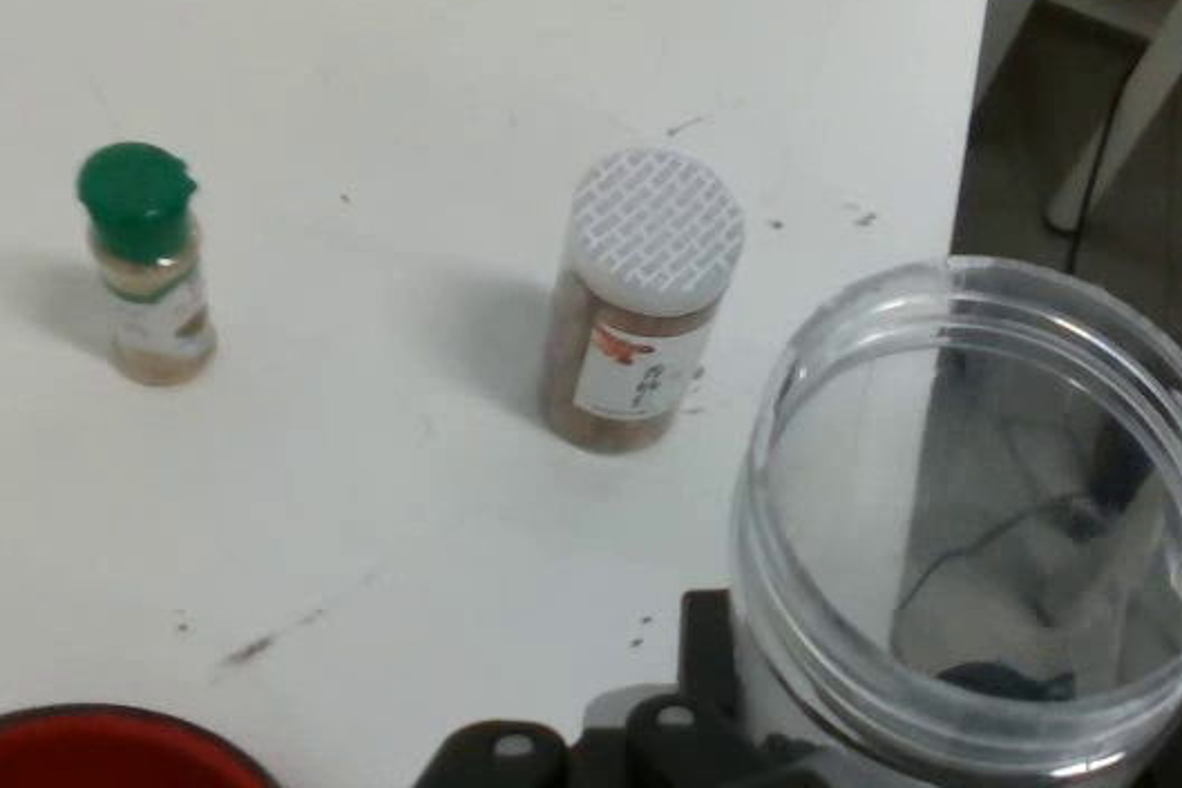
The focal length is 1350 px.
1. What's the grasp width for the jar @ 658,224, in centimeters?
5.8 centimeters
